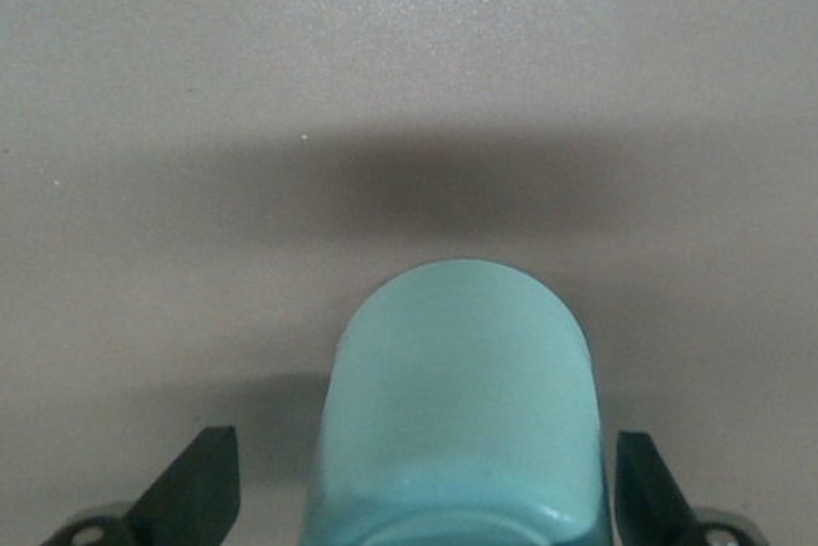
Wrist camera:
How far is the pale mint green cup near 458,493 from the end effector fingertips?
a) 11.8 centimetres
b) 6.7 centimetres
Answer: b
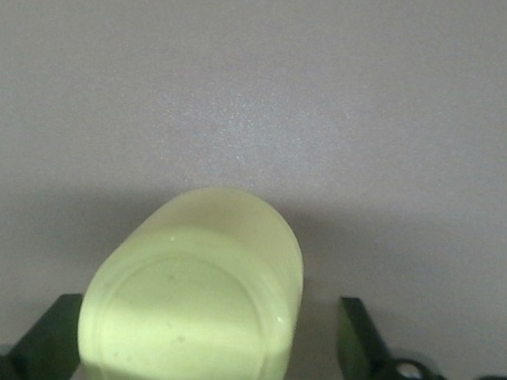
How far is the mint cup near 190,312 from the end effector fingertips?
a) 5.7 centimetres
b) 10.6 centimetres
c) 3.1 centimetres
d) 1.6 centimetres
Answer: a
